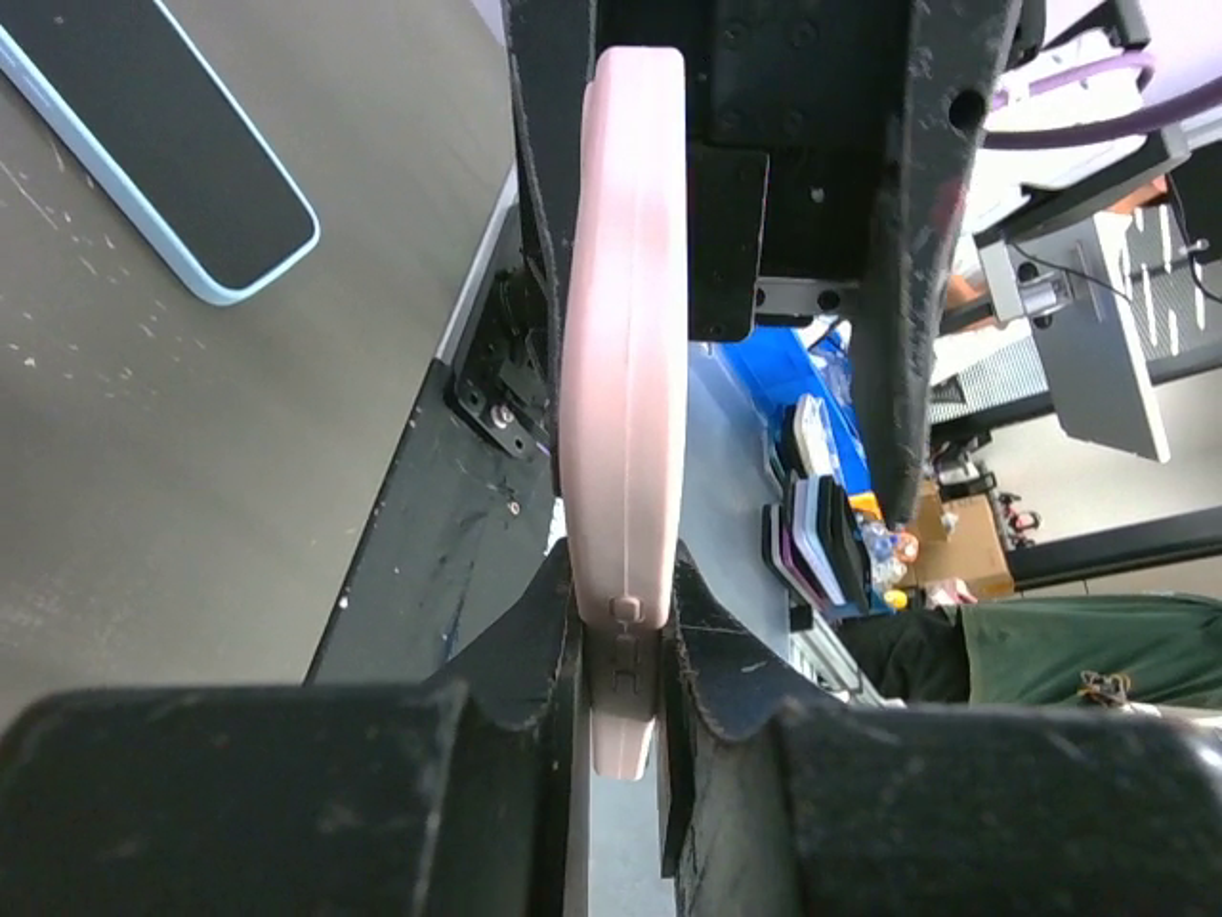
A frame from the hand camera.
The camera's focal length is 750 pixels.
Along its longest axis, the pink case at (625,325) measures eleven centimetres.
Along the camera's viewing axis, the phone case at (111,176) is twenty-six centimetres out.
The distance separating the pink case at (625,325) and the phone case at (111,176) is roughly twenty-seven centimetres.
